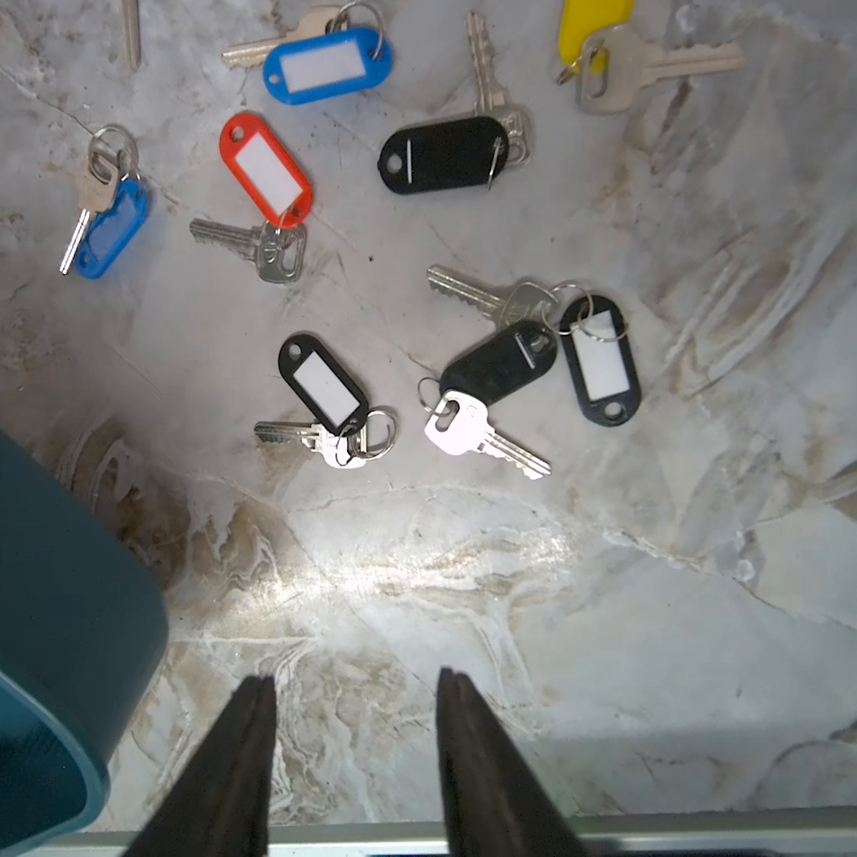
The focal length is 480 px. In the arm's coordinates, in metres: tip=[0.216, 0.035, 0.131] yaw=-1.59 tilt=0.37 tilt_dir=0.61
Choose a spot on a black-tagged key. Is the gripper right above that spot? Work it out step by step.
Black-tagged key: pixel (441, 156)
Spot straight below the gripper: (423, 504)
Error right in the image ≈ 0.004 m
Error up in the image ≈ 0.129 m
Image right, in the arm's axes = (cos(yaw), sin(yaw)) = (cos(-1.59), sin(-1.59)) = (-0.019, -1.000)
Image up, in the arm's axes = (-sin(yaw), cos(yaw)) = (1.000, -0.019)
Move = error right × image right + error up × image up = 0.004 × (-0.019, -1.000) + 0.129 × (1.000, -0.019) = (0.129, -0.006) m
New position = tip + move = (0.216, 0.035) + (0.129, -0.006) = (0.345, 0.029) m
Length of the move = √(0.129² + (-0.006)²) = 0.129 m
Lined up (within 0.02 m)? 0.129 ≥ 0.02, so no
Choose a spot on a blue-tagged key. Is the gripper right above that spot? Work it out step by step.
Blue-tagged key: pixel (118, 224)
Spot straight below the gripper: (423, 504)
Error right in the image ≈ -0.136 m
Error up in the image ≈ 0.111 m
Image right, in the arm's axes = (cos(yaw), sin(yaw)) = (cos(-1.59), sin(-1.59)) = (-0.019, -1.000)
Image up, in the arm's axes = (-sin(yaw), cos(yaw)) = (1.000, -0.019)
Move = error right × image right + error up × image up = -0.136 × (-0.019, -1.000) + 0.111 × (1.000, -0.019) = (0.114, 0.134) m
New position = tip + move = (0.216, 0.035) + (0.114, 0.134) = (0.330, 0.169) m
Length of the move = √(0.114² + 0.134²) = 0.176 m
Lined up (within 0.02 m)? 0.176 ≥ 0.02, so no
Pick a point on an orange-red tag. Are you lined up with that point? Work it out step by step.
Orange-red tag: pixel (256, 156)
Spot straight below the gripper: (423, 504)
Error right in the image ≈ -0.071 m
Error up in the image ≈ 0.134 m
Image right, in the arm's axes = (cos(yaw), sin(yaw)) = (cos(-1.59), sin(-1.59)) = (-0.019, -1.000)
Image up, in the arm's axes = (-sin(yaw), cos(yaw)) = (1.000, -0.019)
Move = error right × image right + error up × image up = -0.071 × (-0.019, -1.000) + 0.134 × (1.000, -0.019) = (0.135, 0.068) m
New position = tip + move = (0.216, 0.035) + (0.135, 0.068) = (0.351, 0.103) m
Length of the move = √(0.135² + 0.068²) = 0.151 m
Lined up (within 0.02 m)? 0.151 ≥ 0.02, so no
